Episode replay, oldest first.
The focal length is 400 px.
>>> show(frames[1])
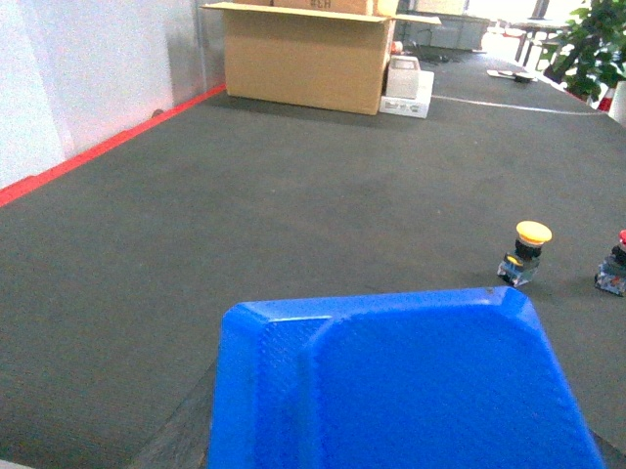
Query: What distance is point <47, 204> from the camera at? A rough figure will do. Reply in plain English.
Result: 62 cm or so.
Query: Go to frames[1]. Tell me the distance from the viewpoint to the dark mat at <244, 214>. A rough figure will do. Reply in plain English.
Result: The depth is 63 cm.
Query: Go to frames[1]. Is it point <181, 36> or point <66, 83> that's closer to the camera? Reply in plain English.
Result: point <66, 83>
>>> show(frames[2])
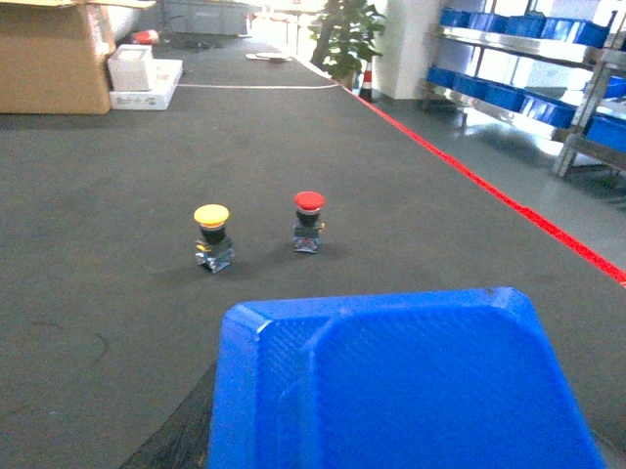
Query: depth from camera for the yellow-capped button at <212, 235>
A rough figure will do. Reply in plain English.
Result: The camera is 48 cm from the yellow-capped button at <212, 235>.
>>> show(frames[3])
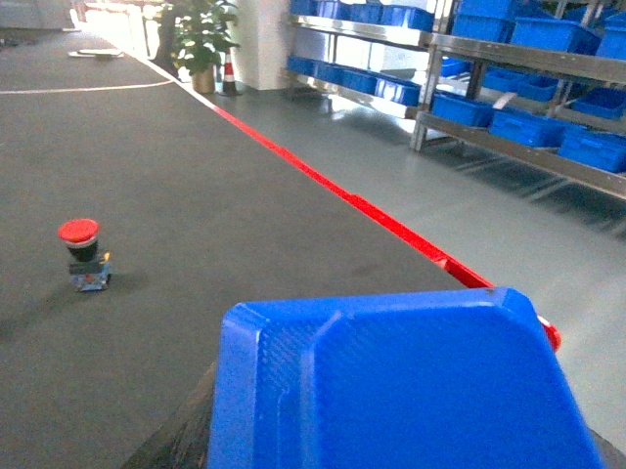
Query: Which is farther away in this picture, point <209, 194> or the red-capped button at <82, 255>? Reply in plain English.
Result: Probably point <209, 194>.
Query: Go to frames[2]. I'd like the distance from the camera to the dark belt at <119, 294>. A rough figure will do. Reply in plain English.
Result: Depth: 46 cm.
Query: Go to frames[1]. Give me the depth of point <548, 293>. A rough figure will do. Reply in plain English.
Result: About 50 cm from the camera.
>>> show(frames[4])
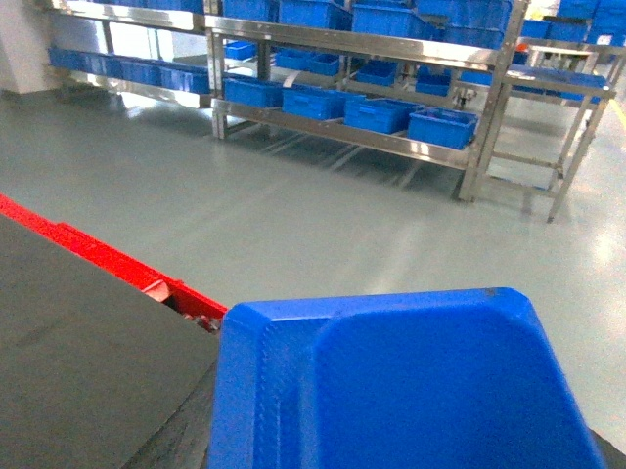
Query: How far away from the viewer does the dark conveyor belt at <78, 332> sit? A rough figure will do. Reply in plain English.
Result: Close to 40 cm.
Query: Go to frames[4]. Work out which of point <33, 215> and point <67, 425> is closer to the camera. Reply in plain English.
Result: Point <67, 425> is closer.
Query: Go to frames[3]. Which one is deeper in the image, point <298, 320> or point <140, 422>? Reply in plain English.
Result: Farther: point <140, 422>
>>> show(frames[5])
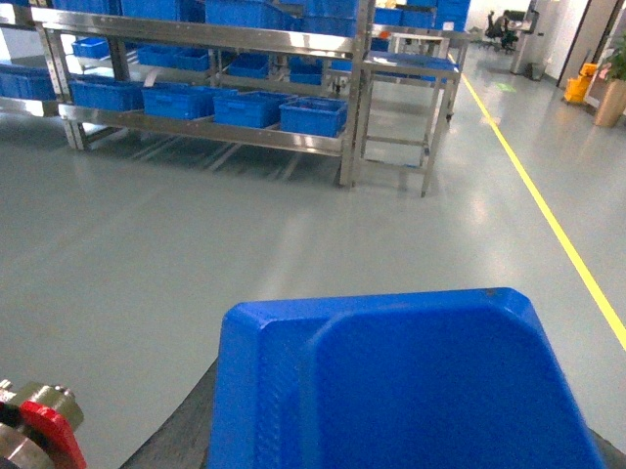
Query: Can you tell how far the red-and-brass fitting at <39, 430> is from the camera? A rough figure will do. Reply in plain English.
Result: Approximately 35 cm.
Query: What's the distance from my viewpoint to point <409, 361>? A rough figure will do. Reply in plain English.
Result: The depth is 6 cm.
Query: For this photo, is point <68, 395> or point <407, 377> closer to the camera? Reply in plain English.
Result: Point <407, 377> is closer.
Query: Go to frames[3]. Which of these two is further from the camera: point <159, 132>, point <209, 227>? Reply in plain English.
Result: Point <159, 132> is the farther one.
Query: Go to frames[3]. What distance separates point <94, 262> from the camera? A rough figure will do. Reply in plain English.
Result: Roughly 43 cm.
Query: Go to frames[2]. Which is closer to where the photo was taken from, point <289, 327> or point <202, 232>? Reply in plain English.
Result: Looks like point <289, 327>.
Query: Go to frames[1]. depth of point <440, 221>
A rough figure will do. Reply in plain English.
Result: Maybe 65 cm.
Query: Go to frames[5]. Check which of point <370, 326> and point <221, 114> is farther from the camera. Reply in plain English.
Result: My answer is point <221, 114>.
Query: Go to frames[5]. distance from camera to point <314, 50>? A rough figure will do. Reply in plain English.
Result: Close to 212 cm.
